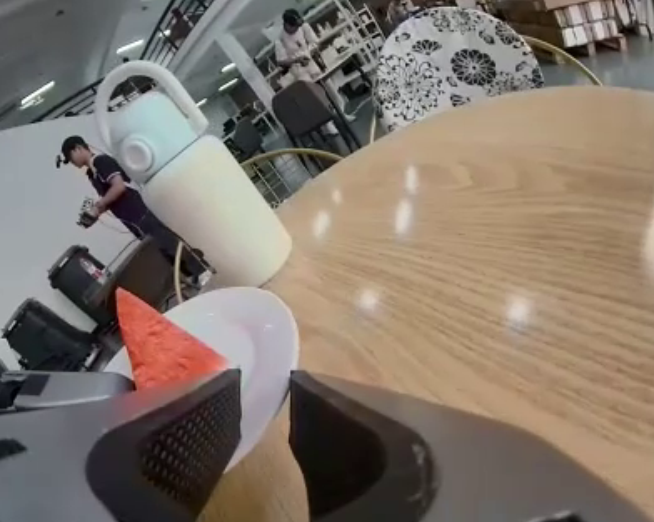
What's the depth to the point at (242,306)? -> 14.5cm
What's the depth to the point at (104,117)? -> 13.4cm
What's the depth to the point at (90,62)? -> 280.2cm
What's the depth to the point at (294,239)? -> 24.5cm
